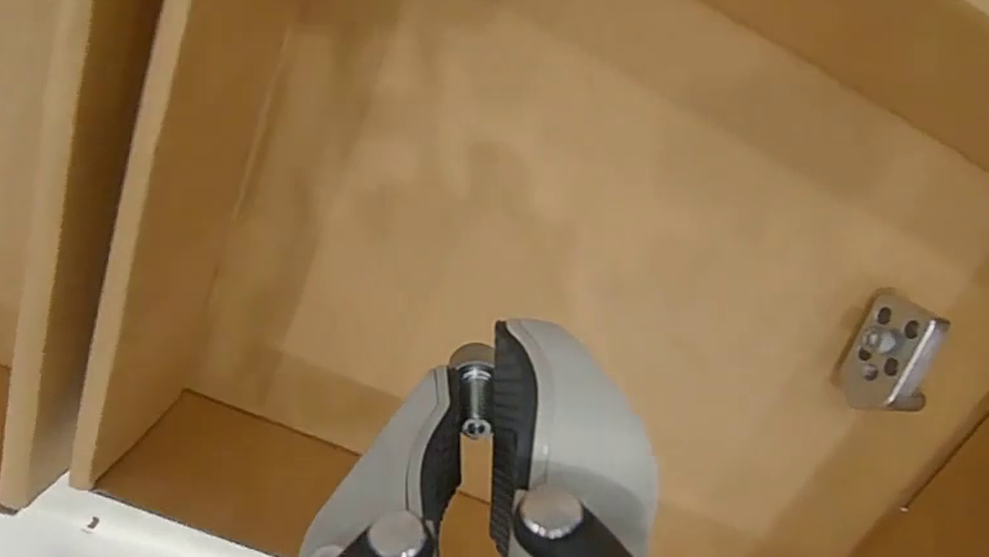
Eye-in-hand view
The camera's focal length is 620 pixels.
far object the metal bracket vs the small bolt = the metal bracket
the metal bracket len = 4 cm
